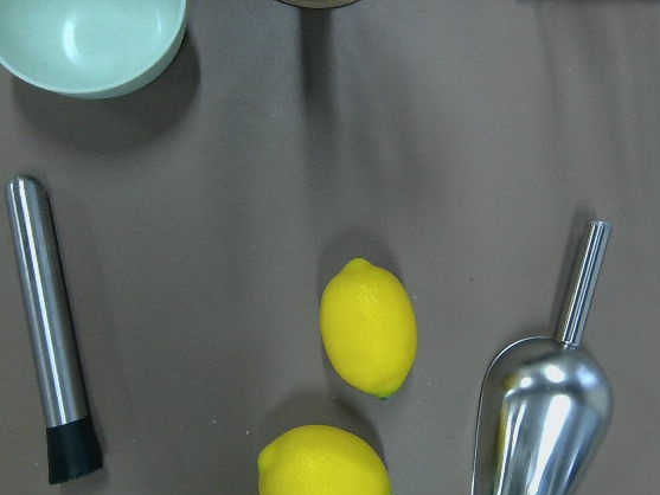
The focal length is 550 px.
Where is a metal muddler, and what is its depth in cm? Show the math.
Location: (75, 456)
Edges: (31, 178), (76, 477)
Apparent size = sqrt((76 - 31)^2 + (477 - 178)^2) = 302 px
Physical size ≈ 20.2 cm
Distance = focal length * physical size / apparent size = 550 * 20.2 / 302 = 36.8 cm
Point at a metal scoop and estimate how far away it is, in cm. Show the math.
Location: (546, 400)
Edges: (492, 361), (603, 371)
Apparent size = sqrt((603 - 492)^2 + (371 - 361)^2) = 111 px
Physical size ≈ 7.9 cm
Distance = focal length * physical size / apparent size = 550 * 7.9 / 111 = 39.1 cm
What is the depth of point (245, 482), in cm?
38.2
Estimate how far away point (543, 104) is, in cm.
44.2
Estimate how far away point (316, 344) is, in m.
0.400
